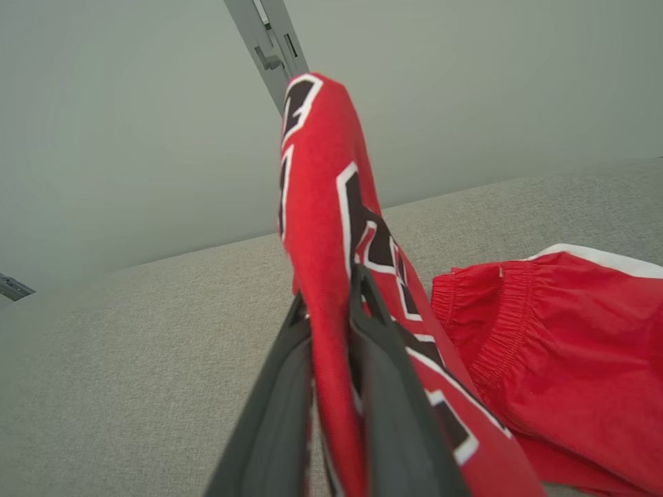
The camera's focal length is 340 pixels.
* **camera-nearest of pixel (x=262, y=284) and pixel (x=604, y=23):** Pixel (x=262, y=284).
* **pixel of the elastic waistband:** (x=515, y=315)
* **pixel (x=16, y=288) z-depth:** 827 mm.
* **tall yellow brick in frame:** N.
